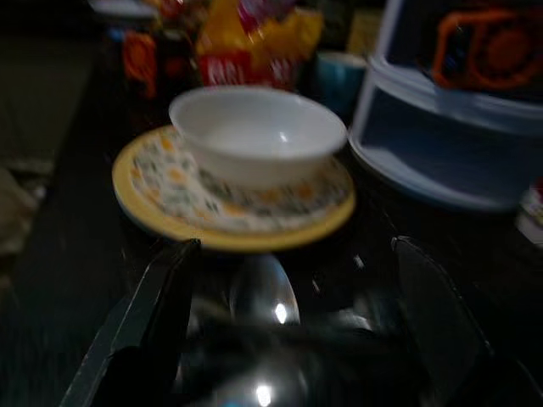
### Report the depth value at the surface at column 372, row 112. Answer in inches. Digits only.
15.5

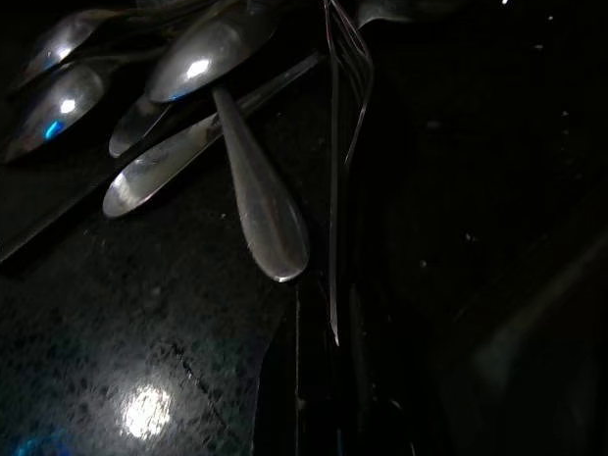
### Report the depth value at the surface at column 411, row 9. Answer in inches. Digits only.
5.1

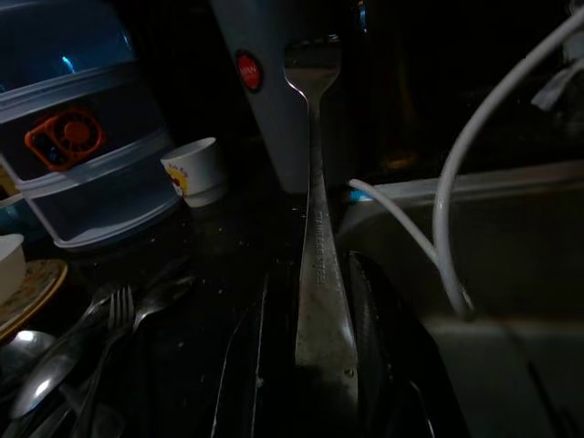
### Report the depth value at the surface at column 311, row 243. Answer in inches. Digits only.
4.3

